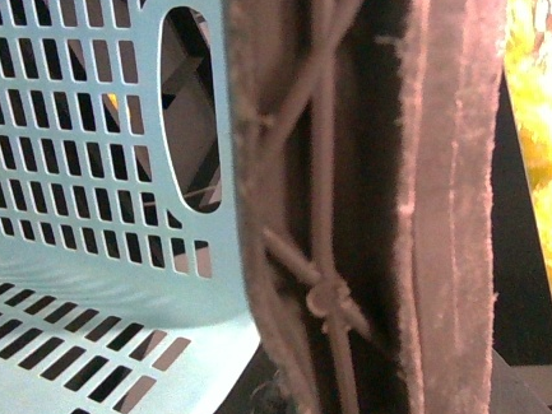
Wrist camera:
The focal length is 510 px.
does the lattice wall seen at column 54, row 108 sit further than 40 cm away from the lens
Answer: No
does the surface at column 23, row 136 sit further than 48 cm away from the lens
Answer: No
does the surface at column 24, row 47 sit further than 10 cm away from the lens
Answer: Yes
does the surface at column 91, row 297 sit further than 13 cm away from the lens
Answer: Yes
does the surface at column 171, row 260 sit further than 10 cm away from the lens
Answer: Yes
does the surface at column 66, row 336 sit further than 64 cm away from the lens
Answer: No
